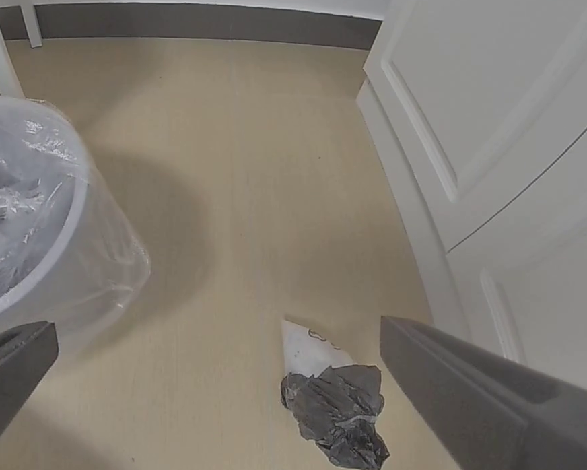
Along the viewing direction, how far away is pixel column 340, row 0? I need it in m.
Answer: 0.711 m
Please estimate how far pixel column 302, row 250 lies from pixel column 459, row 51. I need it in m.
Answer: 0.357 m
Straight-line distance, pixel column 340, row 0 to pixel column 144, row 409? I need it in m.
Answer: 0.877 m
how much further is pixel column 303, row 163 than pixel column 495, row 174 from the cam
I need it in m.
Answer: 0.224 m
